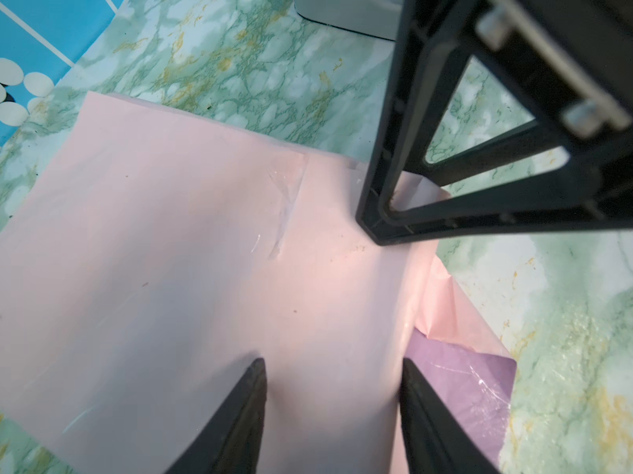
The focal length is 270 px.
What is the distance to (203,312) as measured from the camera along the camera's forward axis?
106 millimetres

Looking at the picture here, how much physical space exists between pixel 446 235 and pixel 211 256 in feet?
0.288

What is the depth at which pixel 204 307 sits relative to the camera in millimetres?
106

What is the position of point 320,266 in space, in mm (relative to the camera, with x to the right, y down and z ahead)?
(2, 10, 100)

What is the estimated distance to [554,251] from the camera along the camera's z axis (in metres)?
0.152

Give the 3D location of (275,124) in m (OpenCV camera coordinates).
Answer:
(-0.033, -0.089, 0.220)

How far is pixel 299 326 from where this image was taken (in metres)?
0.097

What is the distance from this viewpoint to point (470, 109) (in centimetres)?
18.4

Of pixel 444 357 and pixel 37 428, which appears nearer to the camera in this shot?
pixel 37 428

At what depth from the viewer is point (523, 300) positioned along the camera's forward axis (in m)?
0.150

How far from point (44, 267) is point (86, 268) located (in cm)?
2.3

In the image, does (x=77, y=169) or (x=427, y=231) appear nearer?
(x=427, y=231)

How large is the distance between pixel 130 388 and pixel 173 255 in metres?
0.047

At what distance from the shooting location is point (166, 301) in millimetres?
111

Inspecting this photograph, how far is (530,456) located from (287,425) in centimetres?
13.2

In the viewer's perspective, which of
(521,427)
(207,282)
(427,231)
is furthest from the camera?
(521,427)

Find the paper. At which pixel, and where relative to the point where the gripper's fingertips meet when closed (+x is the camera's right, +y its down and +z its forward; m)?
[181, 266], offset (-0.060, -0.034, 0.016)

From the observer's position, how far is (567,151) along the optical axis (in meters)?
0.045
